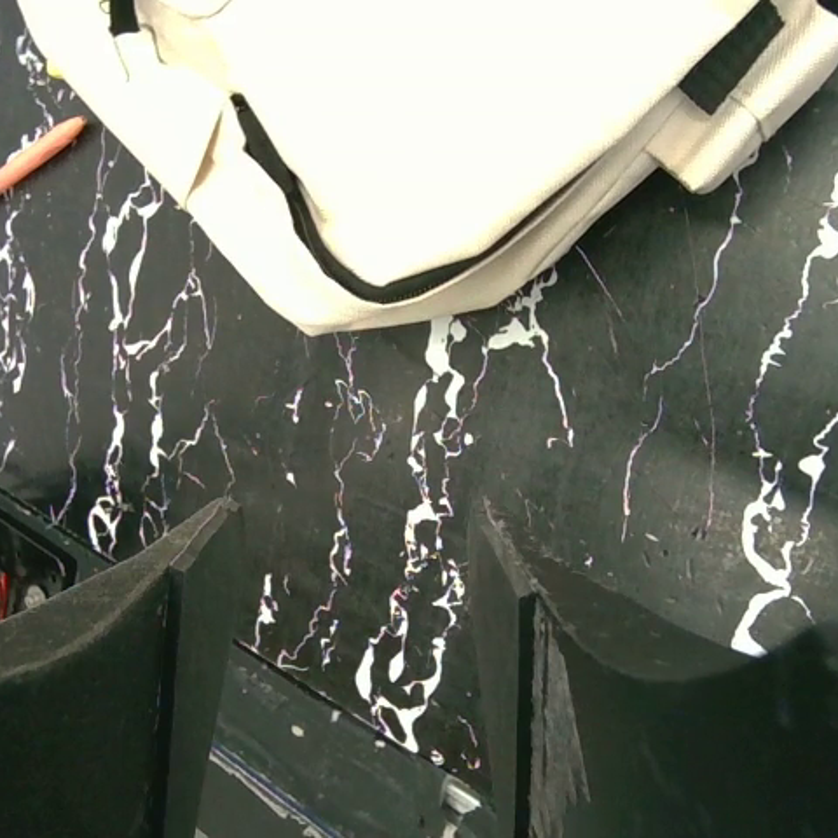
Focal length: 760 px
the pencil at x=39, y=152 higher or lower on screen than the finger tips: higher
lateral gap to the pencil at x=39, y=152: left 19.3 cm
